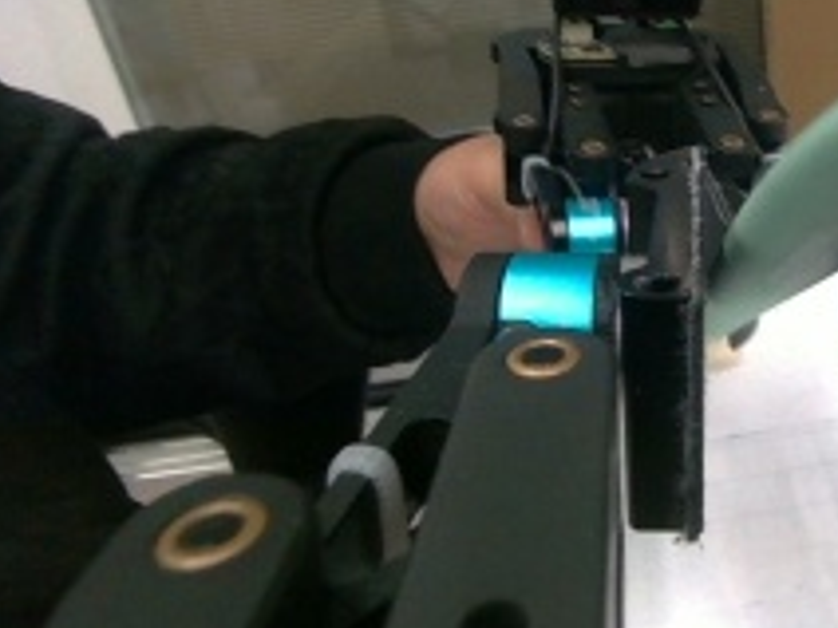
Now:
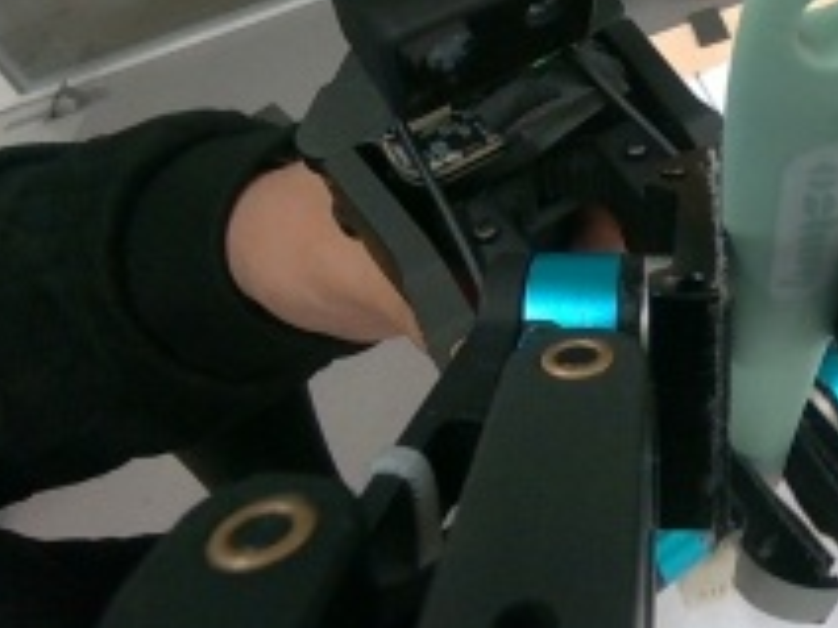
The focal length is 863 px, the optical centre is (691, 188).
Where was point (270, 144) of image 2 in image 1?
[417, 158]
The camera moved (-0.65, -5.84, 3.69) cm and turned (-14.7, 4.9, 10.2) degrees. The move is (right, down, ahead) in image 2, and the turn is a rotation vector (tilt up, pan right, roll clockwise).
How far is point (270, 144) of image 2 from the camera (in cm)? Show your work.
In image 1: (417, 158)
Lens distortion: small
Corrected for the turn = (417, 158) rotated by (14.7, -4.9, -10.2) degrees = (300, -14)
Shift in y = -14 - 144 = -158 px
Pixels from centre = -14 - 188 = -202 px
Depth = (focal length × move down - pixels from centre × move ahead) / shift = (863 × (-5.84) - (-202) × 3.69) / (-158) = (-5039.92 - (-745.38)) / (-158) = -4294.54 / (-158) = 27.2 cm
